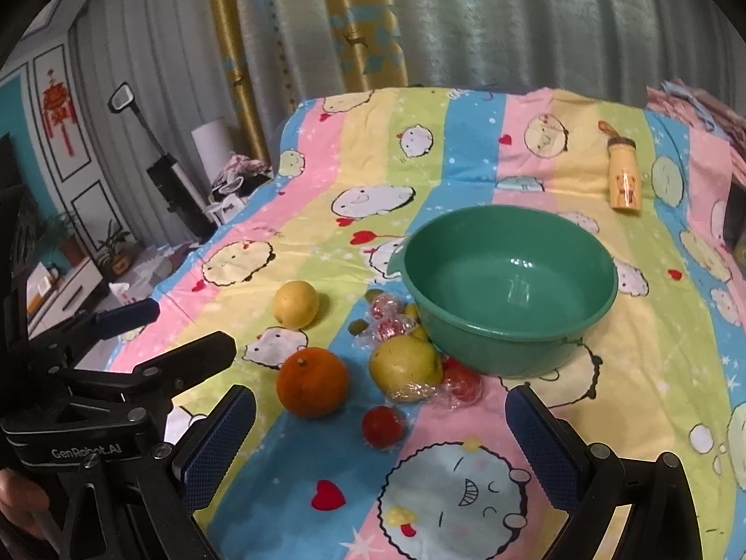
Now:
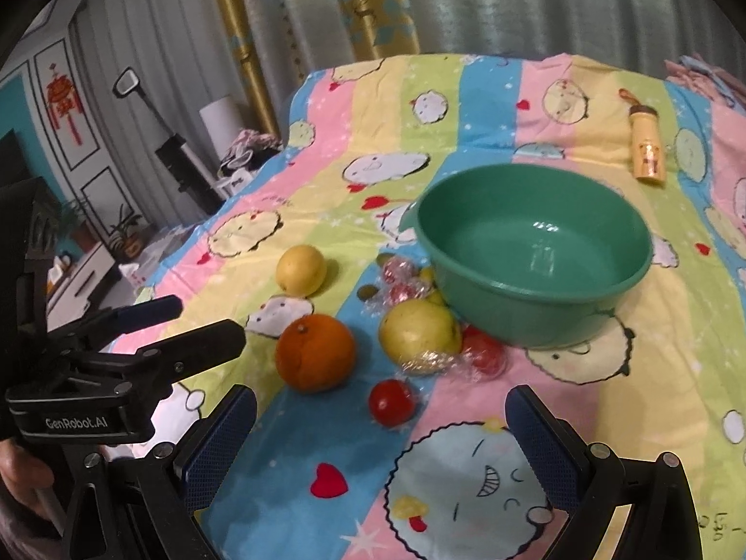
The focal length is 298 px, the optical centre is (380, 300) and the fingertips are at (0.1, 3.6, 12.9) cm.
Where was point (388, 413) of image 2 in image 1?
[378, 436]
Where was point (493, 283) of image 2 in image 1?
[469, 325]
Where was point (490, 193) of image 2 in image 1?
[471, 232]
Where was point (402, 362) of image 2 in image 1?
[390, 392]
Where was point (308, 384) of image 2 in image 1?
[307, 410]
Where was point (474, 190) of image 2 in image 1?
[456, 230]
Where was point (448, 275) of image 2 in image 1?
[430, 315]
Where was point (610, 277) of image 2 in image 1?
[579, 311]
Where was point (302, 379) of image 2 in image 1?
[300, 405]
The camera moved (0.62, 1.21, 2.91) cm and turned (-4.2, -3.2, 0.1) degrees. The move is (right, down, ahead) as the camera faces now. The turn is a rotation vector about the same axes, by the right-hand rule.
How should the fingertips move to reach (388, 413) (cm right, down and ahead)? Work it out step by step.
Same point in image 1: (378, 436)
Lens distortion: small
Corrected for the turn = (378, 436) rotated by (4.2, 3.2, -0.1) degrees = (395, 411)
Disparity in x = 395 - 388 = 7 px, too small to triangulate
Depth by eye ≈ 18.5 cm
Right of the camera ≈ 0.5 cm
Down from the camera ≈ 7.4 cm
From the fingertips = (right, down, depth) - fingertips = (0.5, 7.4, 18.5) - (0.1, 3.6, 12.9) = (0.4, 3.8, 5.6) cm
Between the fingers? no
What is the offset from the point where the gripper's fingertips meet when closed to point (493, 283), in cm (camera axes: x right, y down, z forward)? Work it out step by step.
Same point in image 1: (469, 325)
Lens distortion: too large to triangulate
Depth by eye ≈ 16.2 cm
Right of the camera ≈ 6.4 cm
Down from the camera ≈ -1.0 cm
From the fingertips = (right, down, depth) - fingertips = (6.4, -1.0, 16.2) - (0.1, 3.6, 12.9) = (6.3, -4.6, 3.3) cm
Between the fingers? no
